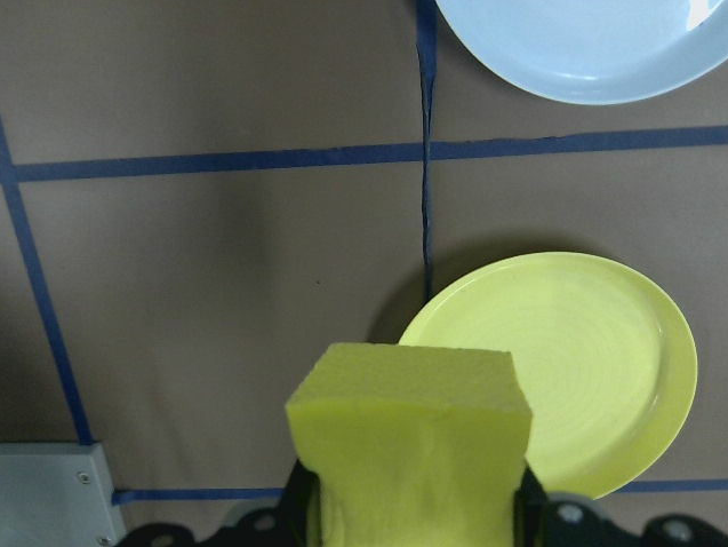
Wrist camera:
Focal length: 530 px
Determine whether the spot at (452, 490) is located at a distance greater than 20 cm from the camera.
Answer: No
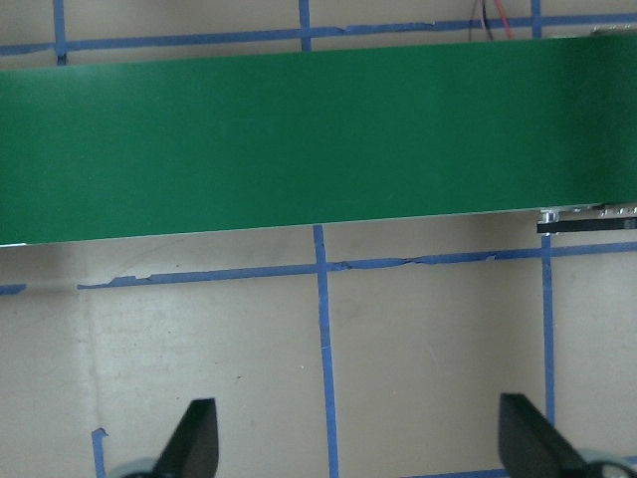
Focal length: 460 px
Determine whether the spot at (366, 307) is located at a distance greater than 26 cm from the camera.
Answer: Yes
